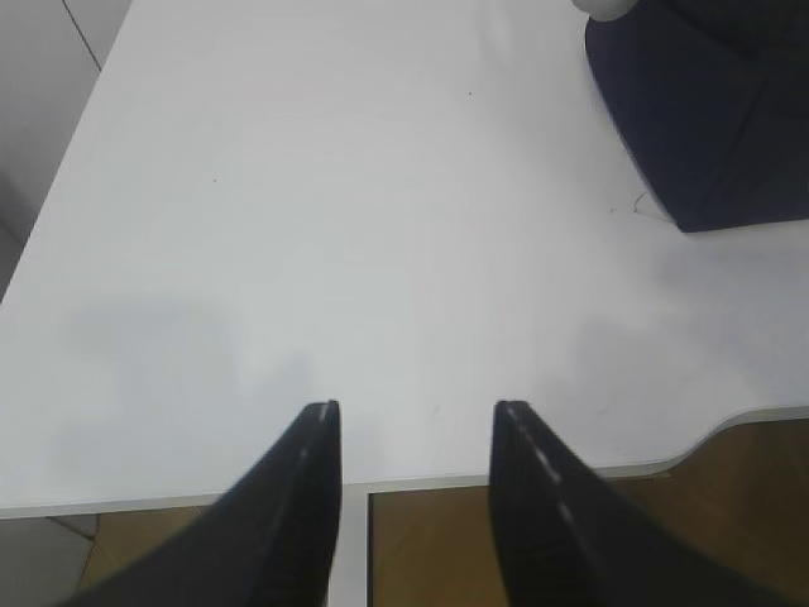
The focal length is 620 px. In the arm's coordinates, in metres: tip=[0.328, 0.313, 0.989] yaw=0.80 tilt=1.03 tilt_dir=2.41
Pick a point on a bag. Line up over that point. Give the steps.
Bag: pixel (721, 115)
Spot straight below the gripper: below the picture
Offset right in the picture ~ 0.156 m
Offset up in the picture ~ 0.224 m
Picture right, in the arm's axes = (cos(yaw), sin(yaw)) = (cos(0.80), sin(0.80)) = (0.697, 0.717)
Picture up, in the arm's axes = (-sin(yaw), cos(yaw)) = (-0.717, 0.697)
Move = offset right * picture right + offset up * picture up = 0.156 * (0.697, 0.717) + 0.224 * (-0.717, 0.697) = (-0.052, 0.268) m
New position = tip + move = (0.328, 0.313) + (-0.052, 0.268) = (0.276, 0.581) m
Distance to move = sqrt((-0.052)**2 + 0.268**2) = 0.273 m
Lined up to begin with (within 0.02 m)? 0.273 >= 0.02, so no
